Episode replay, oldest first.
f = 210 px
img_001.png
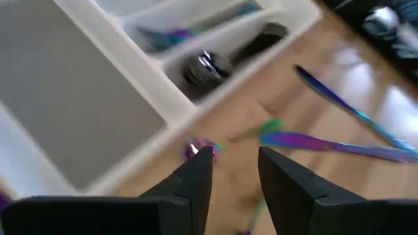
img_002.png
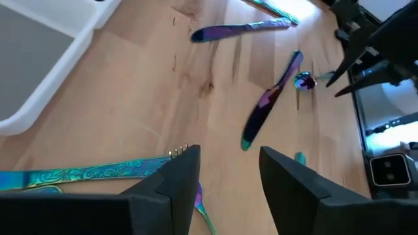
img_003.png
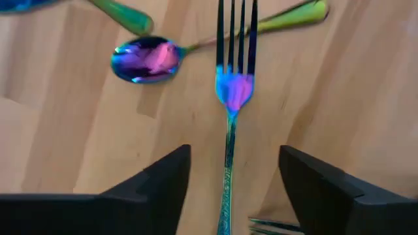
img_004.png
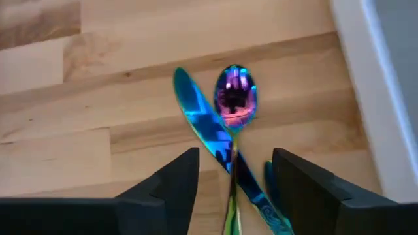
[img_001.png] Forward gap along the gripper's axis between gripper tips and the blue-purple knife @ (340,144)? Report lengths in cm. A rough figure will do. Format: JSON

{"value_cm": 15}

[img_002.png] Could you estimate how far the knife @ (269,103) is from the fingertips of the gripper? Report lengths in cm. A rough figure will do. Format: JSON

{"value_cm": 19}

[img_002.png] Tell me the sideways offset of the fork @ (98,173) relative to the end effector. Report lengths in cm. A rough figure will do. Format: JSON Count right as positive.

{"right_cm": -10}

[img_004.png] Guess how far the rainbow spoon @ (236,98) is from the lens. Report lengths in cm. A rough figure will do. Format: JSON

{"value_cm": 15}

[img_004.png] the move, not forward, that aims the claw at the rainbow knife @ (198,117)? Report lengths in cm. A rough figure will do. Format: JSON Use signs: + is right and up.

{"right_cm": -2, "up_cm": 0}

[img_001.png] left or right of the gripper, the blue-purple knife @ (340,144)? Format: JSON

{"value": "right"}

